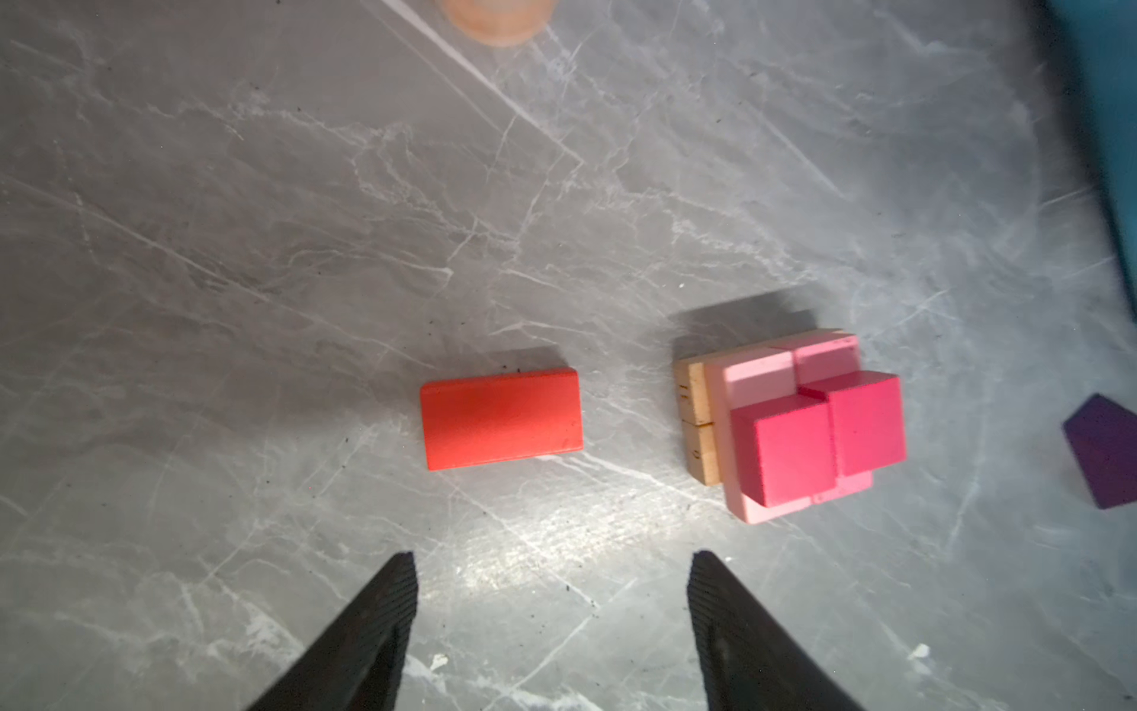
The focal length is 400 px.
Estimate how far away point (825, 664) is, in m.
0.202
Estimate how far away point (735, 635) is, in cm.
7.2
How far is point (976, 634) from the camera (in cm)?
21.7
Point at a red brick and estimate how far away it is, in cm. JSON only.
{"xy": [501, 418], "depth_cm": 15.2}
